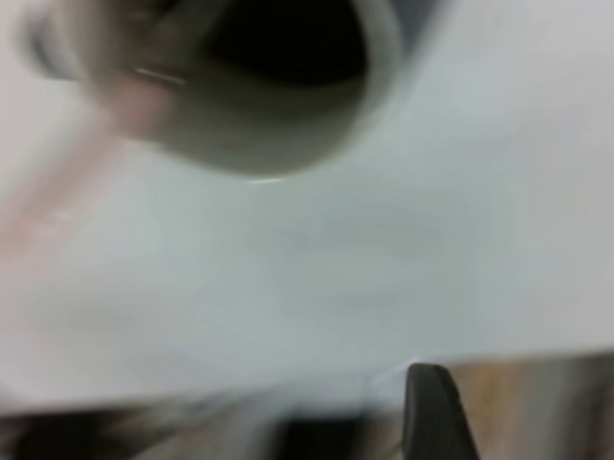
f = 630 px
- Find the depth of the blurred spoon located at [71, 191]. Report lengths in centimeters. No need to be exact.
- 38 centimeters.
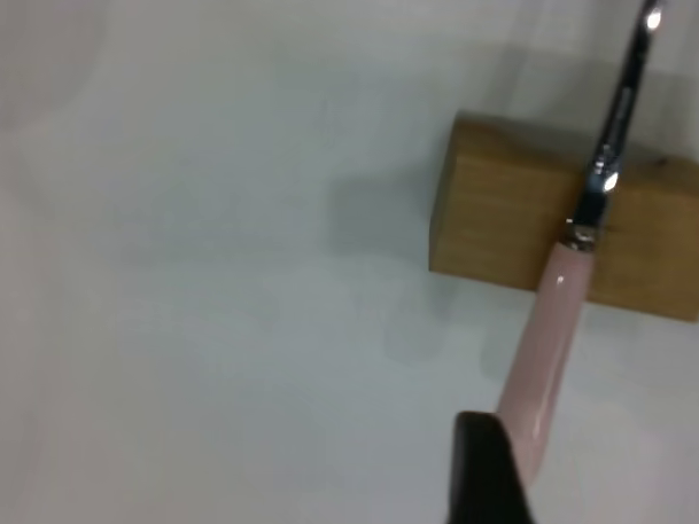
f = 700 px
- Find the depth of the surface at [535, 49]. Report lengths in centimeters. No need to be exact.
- 17 centimeters.
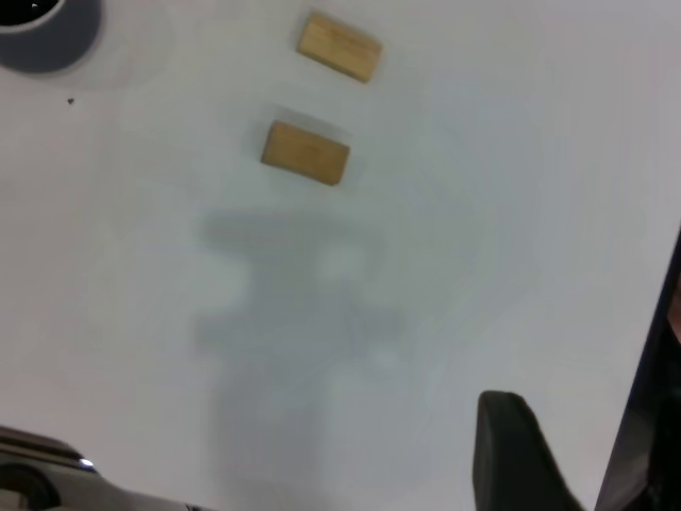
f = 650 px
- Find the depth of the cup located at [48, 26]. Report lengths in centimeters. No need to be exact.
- 39 centimeters.
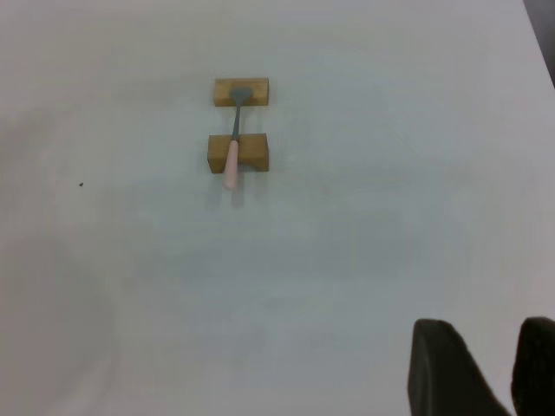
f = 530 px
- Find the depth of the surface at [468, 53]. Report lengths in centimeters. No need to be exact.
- 59 centimeters.
